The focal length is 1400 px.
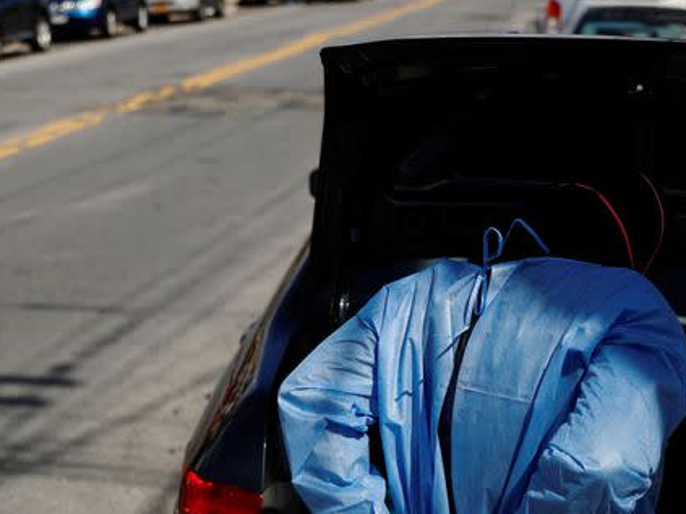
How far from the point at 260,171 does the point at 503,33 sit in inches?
395

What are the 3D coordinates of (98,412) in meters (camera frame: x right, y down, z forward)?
(-1.11, 0.71, 6.38)

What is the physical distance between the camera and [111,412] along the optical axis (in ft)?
20.9

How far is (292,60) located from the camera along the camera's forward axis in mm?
24467

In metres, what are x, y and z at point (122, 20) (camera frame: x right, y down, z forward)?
(-5.24, -5.62, 33.08)

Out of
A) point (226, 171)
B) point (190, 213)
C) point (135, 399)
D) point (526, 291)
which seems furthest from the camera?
point (226, 171)

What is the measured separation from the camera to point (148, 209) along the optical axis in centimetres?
1118

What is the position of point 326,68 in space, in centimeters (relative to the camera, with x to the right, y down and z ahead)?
(-4, -41, 303)

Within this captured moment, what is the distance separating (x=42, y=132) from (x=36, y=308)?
800cm

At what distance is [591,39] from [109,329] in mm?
5068

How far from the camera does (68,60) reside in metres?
25.9

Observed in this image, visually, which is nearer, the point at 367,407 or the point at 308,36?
the point at 367,407

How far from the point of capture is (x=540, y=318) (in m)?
2.50

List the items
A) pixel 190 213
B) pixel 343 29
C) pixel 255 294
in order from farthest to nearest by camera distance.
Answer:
pixel 343 29
pixel 190 213
pixel 255 294

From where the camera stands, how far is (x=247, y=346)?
12.2 ft

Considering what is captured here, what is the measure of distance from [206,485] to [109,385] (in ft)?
12.8

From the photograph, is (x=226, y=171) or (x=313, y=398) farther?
(x=226, y=171)

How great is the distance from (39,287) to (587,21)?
6.22 meters

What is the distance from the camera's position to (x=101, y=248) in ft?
32.1

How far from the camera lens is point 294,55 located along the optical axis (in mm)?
25431

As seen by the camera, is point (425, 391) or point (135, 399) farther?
point (135, 399)

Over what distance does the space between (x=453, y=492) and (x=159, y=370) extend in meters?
4.57

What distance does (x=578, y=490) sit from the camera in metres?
2.36
